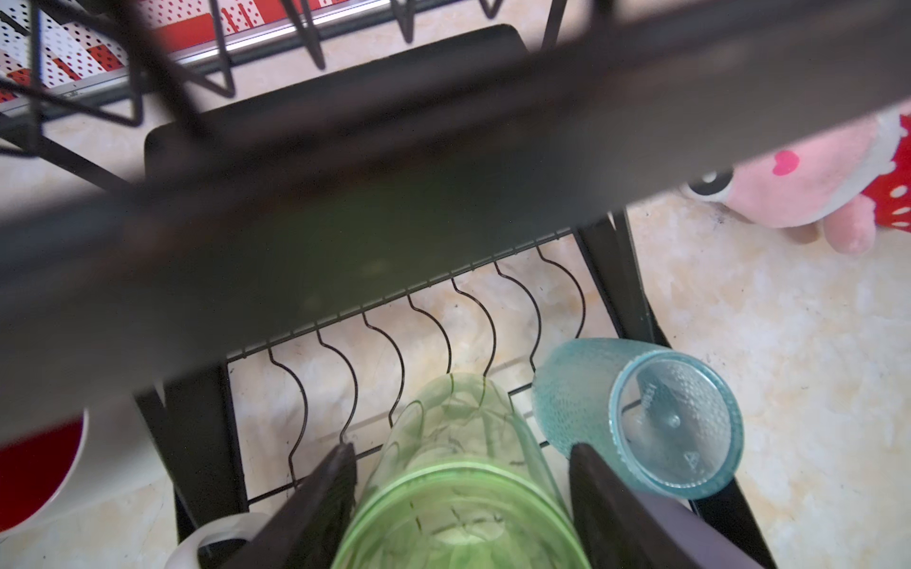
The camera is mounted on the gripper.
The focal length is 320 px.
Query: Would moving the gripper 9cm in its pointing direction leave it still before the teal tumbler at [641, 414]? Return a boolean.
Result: false
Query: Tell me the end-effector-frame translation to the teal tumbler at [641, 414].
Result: 7.8cm right, 2.2cm down and 3.7cm forward
